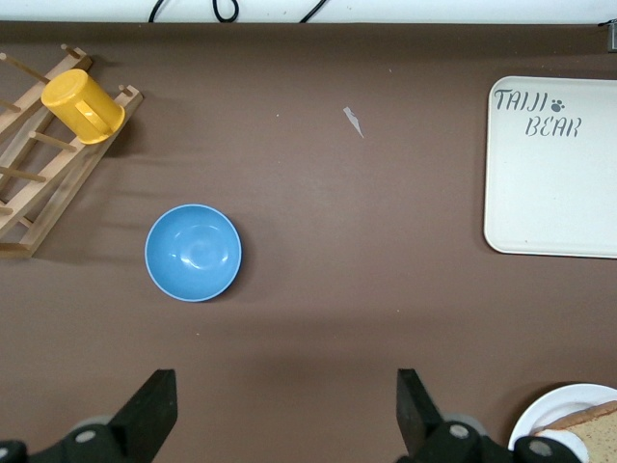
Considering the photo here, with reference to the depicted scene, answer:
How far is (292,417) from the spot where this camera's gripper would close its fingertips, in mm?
442

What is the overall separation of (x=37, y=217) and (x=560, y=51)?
83.2 centimetres

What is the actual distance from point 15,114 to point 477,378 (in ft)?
2.519

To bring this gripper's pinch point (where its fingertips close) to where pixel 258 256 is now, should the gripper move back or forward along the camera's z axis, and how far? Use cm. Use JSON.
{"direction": "forward", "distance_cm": 39.7}

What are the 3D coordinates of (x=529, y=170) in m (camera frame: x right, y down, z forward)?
(0.327, -0.098, 0.555)

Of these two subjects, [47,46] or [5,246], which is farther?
[47,46]

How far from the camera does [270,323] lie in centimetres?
55.9

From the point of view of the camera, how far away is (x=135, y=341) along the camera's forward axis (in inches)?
22.15

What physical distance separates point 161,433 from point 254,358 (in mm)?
438

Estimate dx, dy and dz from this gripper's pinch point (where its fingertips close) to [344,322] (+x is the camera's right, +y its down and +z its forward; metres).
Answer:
(0.060, 0.067, 0.392)

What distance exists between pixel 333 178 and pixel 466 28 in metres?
0.306

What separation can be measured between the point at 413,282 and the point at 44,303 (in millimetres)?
561

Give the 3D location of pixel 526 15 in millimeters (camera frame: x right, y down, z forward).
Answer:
(322, -328, 553)

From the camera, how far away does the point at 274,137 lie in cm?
56.6

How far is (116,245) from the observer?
1.861 feet

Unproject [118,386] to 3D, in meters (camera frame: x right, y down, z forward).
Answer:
(-0.293, 0.228, 0.561)

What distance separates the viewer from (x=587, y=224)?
55.0 cm

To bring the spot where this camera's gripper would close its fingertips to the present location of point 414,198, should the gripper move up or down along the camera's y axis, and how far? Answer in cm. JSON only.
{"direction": "up", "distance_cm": 11.8}

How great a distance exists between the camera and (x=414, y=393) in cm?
12.7

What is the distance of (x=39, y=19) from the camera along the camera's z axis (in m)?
0.579

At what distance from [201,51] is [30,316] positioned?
484mm

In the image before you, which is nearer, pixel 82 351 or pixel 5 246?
pixel 5 246

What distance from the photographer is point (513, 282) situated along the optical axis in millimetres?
552

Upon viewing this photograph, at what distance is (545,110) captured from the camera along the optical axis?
0.556 meters
